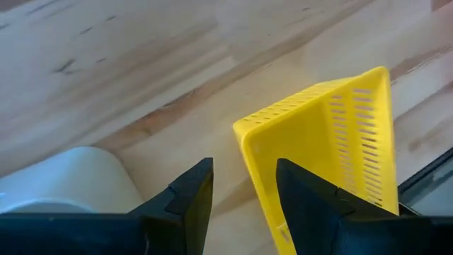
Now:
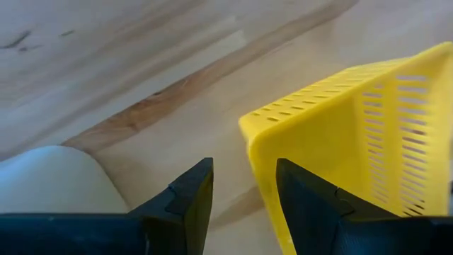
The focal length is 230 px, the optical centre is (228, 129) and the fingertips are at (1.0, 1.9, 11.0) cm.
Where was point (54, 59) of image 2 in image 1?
[90, 80]
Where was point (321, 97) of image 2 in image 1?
[293, 106]
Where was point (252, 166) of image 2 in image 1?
[245, 160]
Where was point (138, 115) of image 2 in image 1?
[151, 122]
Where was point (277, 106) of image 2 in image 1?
[261, 113]
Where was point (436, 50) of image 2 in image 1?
[373, 71]
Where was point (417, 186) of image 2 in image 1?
[375, 176]
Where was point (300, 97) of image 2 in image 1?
[279, 106]
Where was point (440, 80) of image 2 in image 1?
[379, 93]
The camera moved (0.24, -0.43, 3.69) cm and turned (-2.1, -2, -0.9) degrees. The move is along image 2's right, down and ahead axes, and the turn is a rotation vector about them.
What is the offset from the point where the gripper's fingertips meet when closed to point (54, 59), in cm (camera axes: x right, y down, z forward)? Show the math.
Match in image 1: (90, 80)
Lens distortion: small
With the camera's turn undone = (90, 80) rotated by (2.1, 2, 0.9) degrees = (100, 70)
Parallax in x = 100 - 54 = 46 px
Pixels from centre = 100 - 228 = -128 px
Depth = (focal length * move right - pixels from centre * move ahead) / parallax = (230 * 0.24 - (-128) * 3.69) / 46 = (55.2 - (-472.32)) / 46 = 527.52 / 46 = 11.5 cm
Right of the camera = (x - centre x) * depth / focal length = (54 - 228) * 11.5 / 230 = -8.7 cm
Down from the camera = (y - centre y) * depth / focal length = (59 - 129) * 11.5 / 230 = -3.5 cm
From the fingertips = (right, down, depth) - fingertips = (-8.7, -3.5, 11.5) - (1.0, 1.9, 11.0) = (-9.7, -5.4, 0.5) cm
Between the fingers? no
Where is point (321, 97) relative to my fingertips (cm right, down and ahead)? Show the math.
Match in image 1: (293, 106)
Lens distortion: small
With the camera's turn undone = (293, 106) rotated by (2.1, 2, 0.9) degrees = (302, 98)
Parallax in x = 302 - 321 = -19 px
Pixels from centre = 302 - 228 = 74 px
Depth = (focal length * move right - pixels from centre * move ahead) / parallax = (230 * 0.24 - 74 * 3.69) / (-19) = (55.2 - 273.06) / (-19) = -217.86 / (-19) = 11.5 cm
Right of the camera = (x - centre x) * depth / focal length = (321 - 228) * 11.5 / 230 = 4.7 cm
Down from the camera = (y - centre y) * depth / focal length = (97 - 129) * 11.5 / 230 = -1.6 cm
From the fingertips = (right, down, depth) - fingertips = (4.7, -1.6, 11.5) - (1.0, 1.9, 11.0) = (3.7, -3.5, 0.5) cm
Between the fingers? no
